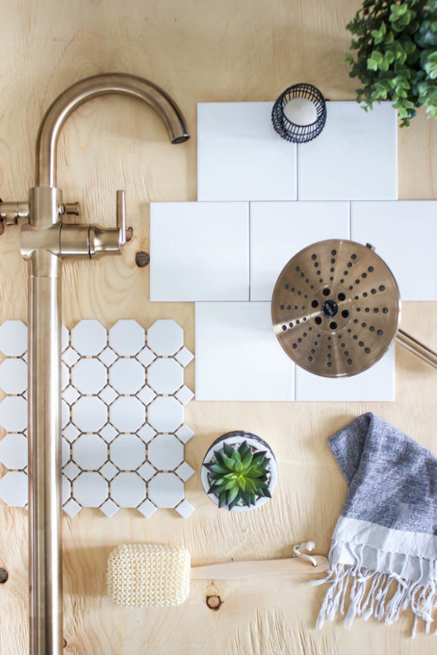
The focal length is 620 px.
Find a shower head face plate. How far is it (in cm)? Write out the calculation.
Pixel: (335, 308)
Opposite edges: (331, 377), (339, 239)
Size in pixels = √((339 − 331)² + (377 − 239)²) = 138 px
Real size ≈ 17.2 cm
Depth = focal length × real size ÷ size in pixels = 620 × 17.2 ÷ 138 = 77.3 cm
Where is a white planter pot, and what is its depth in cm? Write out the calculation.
Pixel: (237, 441)
Opposite edges: (217, 439), (269, 499)
Size in pixels = √((269 − 217)² + (499 − 439)²) = 79 px
Real size ≈ 11.1 cm
Depth = focal length × real size ÷ size in pixels = 620 × 11.1 ÷ 79 = 87.1 cm
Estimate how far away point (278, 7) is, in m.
0.905
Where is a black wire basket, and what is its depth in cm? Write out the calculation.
Pixel: (295, 128)
Opposite edges: (290, 140), (309, 84)
Size in pixels = √((309 − 290)² + (140 − 84)²) = 59 px
Real size ≈ 8.4 cm
Depth = focal length × real size ÷ size in pixels = 620 × 8.4 ÷ 59 = 88.3 cm
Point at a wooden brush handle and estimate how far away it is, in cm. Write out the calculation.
Pixel: (260, 568)
Opposite edges: (190, 573), (327, 564)
Size in pixels = √((327 − 190)² + (573 − 564)²) = 137 px
Real size ≈ 19.9 cm
Depth = focal length × real size ÷ size in pixels = 620 × 19.9 ÷ 137 = 90.1 cm
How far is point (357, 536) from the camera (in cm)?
89.1
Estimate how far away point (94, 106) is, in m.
0.917
